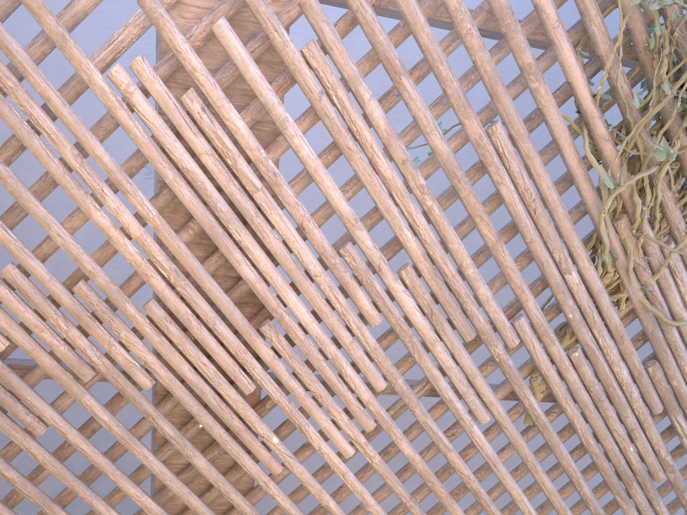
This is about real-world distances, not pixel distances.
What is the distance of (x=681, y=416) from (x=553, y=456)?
1572mm

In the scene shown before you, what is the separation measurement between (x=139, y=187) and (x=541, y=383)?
1827 millimetres

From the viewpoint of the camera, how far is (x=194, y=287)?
1.51 m

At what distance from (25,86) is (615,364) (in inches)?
89.8

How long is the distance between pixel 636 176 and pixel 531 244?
25 cm

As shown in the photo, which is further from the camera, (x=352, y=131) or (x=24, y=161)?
(x=24, y=161)

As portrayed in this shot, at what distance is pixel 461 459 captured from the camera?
5.68ft

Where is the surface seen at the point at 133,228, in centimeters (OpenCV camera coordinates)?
(-41, -5, 146)

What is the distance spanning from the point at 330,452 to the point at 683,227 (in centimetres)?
99

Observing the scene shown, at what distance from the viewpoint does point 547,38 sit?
1.80 m

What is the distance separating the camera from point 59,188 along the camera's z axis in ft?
9.53

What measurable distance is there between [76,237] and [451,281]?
1.80m

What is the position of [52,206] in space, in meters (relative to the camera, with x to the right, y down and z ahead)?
(-1.12, -0.18, 2.90)

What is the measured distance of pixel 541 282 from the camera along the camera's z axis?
71.2 inches

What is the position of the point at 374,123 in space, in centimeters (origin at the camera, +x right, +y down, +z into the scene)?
(6, -25, 159)

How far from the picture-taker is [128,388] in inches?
58.1

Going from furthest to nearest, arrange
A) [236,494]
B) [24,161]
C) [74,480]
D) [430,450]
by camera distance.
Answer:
[24,161] → [430,450] → [236,494] → [74,480]

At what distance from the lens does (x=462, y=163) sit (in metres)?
3.19

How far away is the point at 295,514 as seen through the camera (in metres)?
1.61

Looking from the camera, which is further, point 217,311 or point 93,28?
point 93,28

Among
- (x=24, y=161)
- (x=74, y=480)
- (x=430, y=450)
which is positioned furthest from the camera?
(x=24, y=161)

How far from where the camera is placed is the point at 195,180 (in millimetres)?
1494

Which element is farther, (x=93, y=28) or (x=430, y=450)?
(x=93, y=28)
